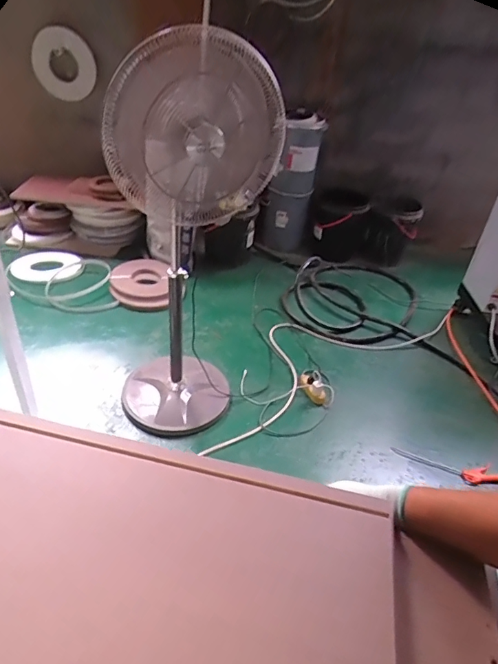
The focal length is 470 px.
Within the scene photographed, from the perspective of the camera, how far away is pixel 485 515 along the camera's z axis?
0.48 meters

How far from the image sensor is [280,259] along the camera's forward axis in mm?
2921

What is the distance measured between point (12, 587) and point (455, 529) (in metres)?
0.47

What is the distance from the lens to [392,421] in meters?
1.93

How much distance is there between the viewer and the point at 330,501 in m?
0.52

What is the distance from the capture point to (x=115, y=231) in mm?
2744

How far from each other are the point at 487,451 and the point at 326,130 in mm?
1709

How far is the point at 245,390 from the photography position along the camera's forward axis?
79.64 inches

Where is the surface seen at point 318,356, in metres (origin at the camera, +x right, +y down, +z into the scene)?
(0.332, 0.117, 2.238)

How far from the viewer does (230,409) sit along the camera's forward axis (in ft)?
6.14

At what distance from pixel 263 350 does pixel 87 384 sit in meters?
0.80

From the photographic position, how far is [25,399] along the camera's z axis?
1449 mm

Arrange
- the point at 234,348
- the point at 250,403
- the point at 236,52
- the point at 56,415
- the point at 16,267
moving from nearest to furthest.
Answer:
the point at 236,52 → the point at 56,415 → the point at 250,403 → the point at 234,348 → the point at 16,267

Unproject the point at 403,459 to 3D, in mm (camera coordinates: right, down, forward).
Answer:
(595, 492, 1799)

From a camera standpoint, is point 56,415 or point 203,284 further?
point 203,284

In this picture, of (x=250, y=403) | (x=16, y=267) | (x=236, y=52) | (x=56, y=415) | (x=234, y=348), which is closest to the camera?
(x=236, y=52)

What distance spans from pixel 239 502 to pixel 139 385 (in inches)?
61.13

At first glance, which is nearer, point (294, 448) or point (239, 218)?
point (294, 448)

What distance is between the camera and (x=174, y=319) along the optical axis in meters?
1.72

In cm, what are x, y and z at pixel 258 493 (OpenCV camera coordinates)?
(1.1, 18.2, 52.6)

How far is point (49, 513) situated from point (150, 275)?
2.14 meters

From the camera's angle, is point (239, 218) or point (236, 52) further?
point (239, 218)

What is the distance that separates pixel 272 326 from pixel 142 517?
187.2 centimetres
